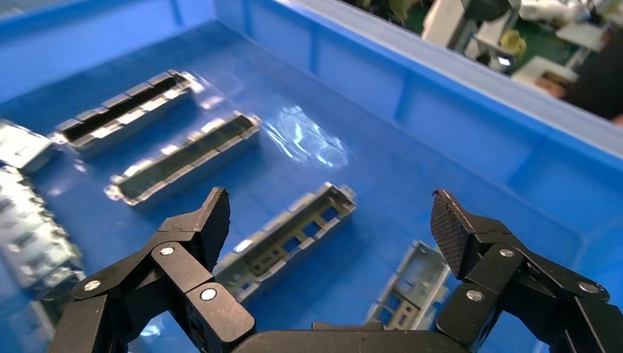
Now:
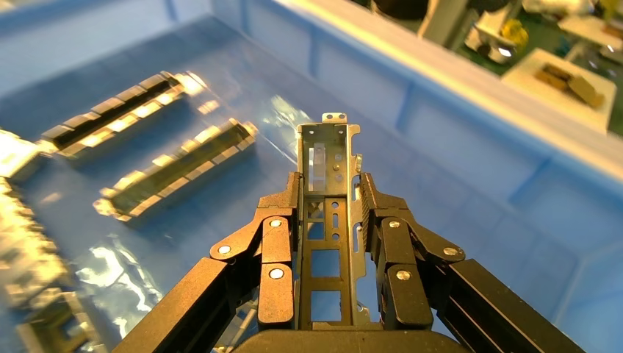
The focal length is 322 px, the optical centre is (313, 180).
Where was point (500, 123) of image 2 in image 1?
[496, 106]
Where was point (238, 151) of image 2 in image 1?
[241, 140]
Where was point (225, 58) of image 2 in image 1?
[229, 58]
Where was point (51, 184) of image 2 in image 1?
[62, 174]
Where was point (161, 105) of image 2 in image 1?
[167, 99]
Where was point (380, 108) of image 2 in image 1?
[380, 99]
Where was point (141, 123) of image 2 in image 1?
[147, 116]
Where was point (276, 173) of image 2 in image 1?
[279, 163]
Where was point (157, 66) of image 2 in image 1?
[163, 66]
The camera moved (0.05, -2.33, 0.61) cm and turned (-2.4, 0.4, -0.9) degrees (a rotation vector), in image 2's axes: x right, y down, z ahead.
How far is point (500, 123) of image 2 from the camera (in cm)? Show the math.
Same point in image 1: (496, 106)
Lens distortion: small
Without the rotation = (496, 106) rotated by (2.4, -0.4, 0.9) degrees = (496, 95)
Shift in y = 95 - 123 = -28 px
Pixels from centre = 95 - 180 = -85 px
Depth = (focal length * move down - pixels from centre * move ahead) / shift = (322 * (-2.33) - (-85) * 0.61) / (-28) = (-750.26 - (-51.85)) / (-28) = -698.41 / (-28) = 24.9 cm
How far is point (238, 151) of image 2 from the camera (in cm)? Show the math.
Same point in image 1: (241, 140)
Lens distortion: small
Without the rotation = (241, 140) rotated by (2.4, -0.4, 0.9) degrees = (239, 125)
Shift in y = 125 - 151 = -26 px
Pixels from centre = 125 - 180 = -55 px
Depth = (focal length * move down - pixels from centre * move ahead) / shift = (322 * (-2.33) - (-55) * 0.61) / (-26) = (-750.26 - (-33.55)) / (-26) = -716.71 / (-26) = 27.6 cm
